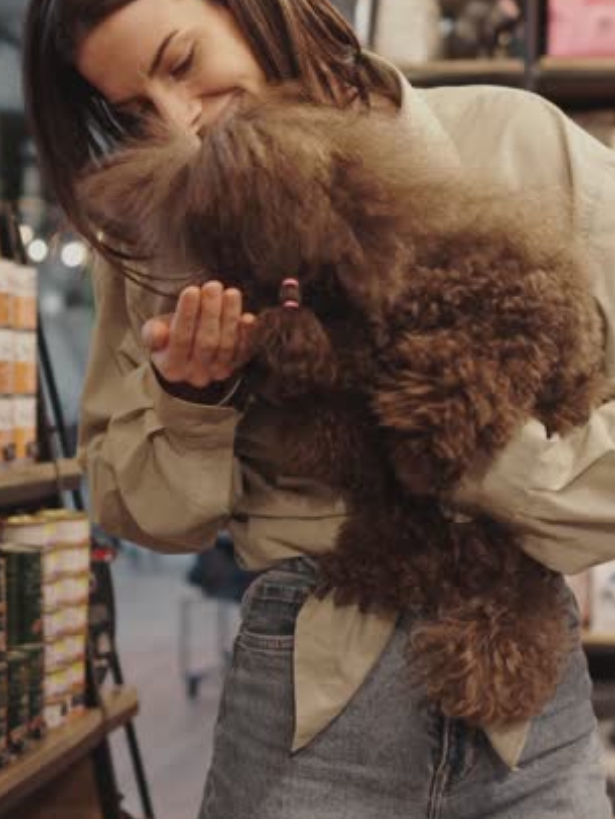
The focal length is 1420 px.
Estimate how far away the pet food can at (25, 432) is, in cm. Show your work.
Opposite edges: (25, 397), (26, 459)
True size: about 8.5 cm
Size in pixels = sqrt((26 - 25)^2 + (459 - 397)^2) = 62 px
Depth = focal length * true size / size in pixels = 1420 * 8.5 / 62 = 194.7 cm
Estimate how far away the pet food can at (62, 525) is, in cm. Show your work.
Opposite edges: (43, 526), (90, 526)
True size: about 6.5 cm
Size in pixels = 90 - 43 = 47 px
Depth = focal length * true size / size in pixels = 1420 * 6.5 / 47 = 196.4 cm
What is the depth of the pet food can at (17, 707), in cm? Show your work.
Opposite edges: (17, 648), (18, 754)
True size: about 13.6 cm
Size in pixels = sqrt((18 - 17)^2 + (754 - 648)^2) = 106 px
Depth = focal length * true size / size in pixels = 1420 * 13.6 / 106 = 182.2 cm
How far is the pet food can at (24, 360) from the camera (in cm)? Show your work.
Opposite edges: (26, 332), (25, 396)
True size: about 8.7 cm
Size in pixels = sqrt((26 - 25)^2 + (396 - 332)^2) = 64 px
Depth = focal length * true size / size in pixels = 1420 * 8.7 / 64 = 193.0 cm
